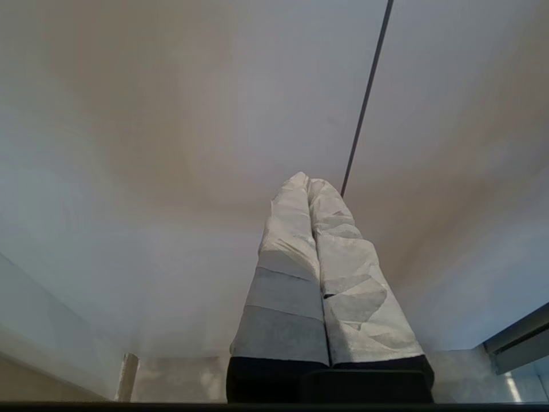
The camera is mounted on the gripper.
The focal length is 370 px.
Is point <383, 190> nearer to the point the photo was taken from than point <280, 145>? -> No
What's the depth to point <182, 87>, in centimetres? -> 30.2 centimeters
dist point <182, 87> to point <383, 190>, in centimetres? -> 24.2 centimeters
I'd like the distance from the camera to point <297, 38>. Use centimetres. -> 27.4 centimeters
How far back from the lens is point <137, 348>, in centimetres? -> 85.1 centimeters
